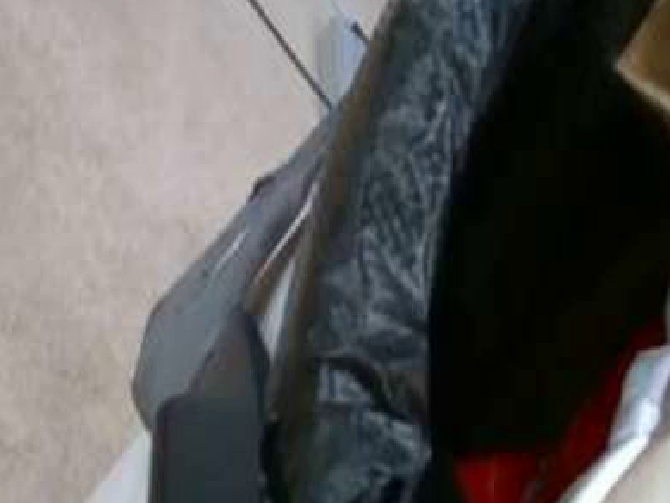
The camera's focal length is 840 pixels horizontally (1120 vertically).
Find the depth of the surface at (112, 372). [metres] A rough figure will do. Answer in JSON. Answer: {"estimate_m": 0.76}
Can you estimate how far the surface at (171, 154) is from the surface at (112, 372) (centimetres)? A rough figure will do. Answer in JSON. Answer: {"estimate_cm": 32}
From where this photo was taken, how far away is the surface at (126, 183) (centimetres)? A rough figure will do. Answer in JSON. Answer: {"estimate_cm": 93}
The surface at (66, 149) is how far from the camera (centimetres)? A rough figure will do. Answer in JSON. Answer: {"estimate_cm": 88}
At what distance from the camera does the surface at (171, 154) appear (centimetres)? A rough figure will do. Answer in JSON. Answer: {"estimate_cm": 103}
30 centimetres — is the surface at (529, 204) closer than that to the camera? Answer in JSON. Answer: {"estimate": true}
